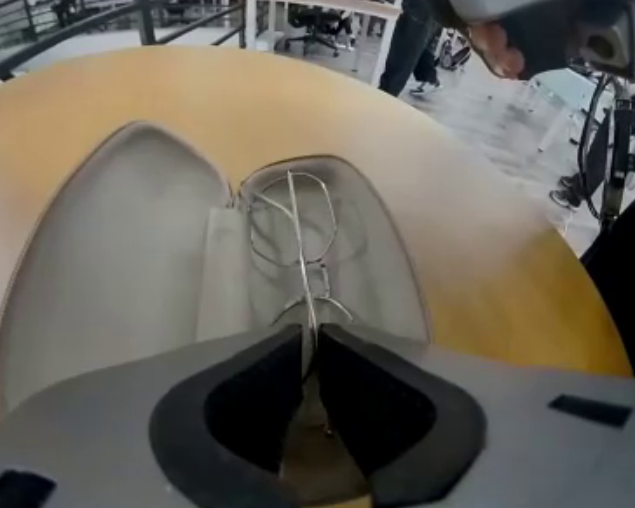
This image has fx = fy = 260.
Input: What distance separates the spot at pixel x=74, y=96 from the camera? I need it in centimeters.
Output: 21.5
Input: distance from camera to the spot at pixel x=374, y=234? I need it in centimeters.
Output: 17.1
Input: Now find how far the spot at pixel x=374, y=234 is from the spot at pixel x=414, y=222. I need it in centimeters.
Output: 4.1
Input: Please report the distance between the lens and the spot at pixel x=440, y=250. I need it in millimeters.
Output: 179
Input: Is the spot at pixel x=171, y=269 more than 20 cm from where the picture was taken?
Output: no
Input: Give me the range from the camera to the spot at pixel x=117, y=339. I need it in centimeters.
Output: 11.7
